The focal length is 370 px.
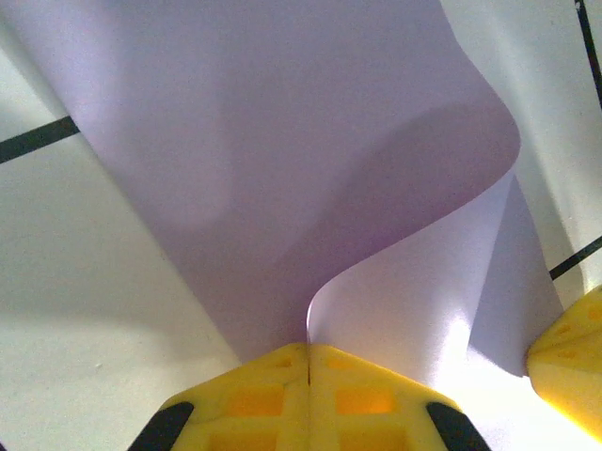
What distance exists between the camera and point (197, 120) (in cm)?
8.8

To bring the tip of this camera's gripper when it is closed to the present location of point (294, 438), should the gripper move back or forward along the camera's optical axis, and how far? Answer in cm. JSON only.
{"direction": "back", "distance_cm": 3.8}

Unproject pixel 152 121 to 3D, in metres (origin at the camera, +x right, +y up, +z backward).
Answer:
(-0.034, 0.024, -0.085)

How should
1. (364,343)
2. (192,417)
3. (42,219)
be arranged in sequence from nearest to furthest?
(192,417) → (42,219) → (364,343)

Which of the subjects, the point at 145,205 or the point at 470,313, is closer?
the point at 145,205

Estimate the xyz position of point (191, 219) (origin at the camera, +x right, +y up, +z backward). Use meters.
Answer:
(-0.026, 0.002, -0.090)

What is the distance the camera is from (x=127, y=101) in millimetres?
83

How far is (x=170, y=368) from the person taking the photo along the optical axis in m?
0.092

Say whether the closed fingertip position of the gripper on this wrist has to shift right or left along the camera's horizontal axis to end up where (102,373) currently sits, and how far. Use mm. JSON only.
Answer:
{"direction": "left", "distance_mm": 48}

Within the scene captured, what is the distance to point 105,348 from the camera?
0.087 m

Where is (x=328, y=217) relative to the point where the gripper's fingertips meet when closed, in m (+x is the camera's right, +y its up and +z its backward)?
(0.007, 0.037, -0.007)

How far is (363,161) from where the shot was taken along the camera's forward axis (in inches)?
4.01

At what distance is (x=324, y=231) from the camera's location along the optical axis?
100mm

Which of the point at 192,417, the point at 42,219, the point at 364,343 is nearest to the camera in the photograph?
the point at 192,417

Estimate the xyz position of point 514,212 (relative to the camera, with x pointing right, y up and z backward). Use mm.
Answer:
(69, 5, -119)

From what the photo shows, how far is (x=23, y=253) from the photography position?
0.080 meters

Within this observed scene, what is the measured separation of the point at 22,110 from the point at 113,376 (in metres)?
0.063

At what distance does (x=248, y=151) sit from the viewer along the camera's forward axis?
0.303 feet

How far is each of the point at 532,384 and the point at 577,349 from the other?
0.022m

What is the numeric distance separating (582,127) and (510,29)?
4.3 cm

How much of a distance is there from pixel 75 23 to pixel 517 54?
12.1 cm

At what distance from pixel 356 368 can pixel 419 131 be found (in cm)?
6.8

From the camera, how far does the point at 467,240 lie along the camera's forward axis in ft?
0.377

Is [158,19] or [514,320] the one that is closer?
[158,19]

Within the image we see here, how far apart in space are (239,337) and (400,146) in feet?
0.224

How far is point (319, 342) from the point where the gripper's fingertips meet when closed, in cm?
1.1

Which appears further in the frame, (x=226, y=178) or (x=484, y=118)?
(x=484, y=118)
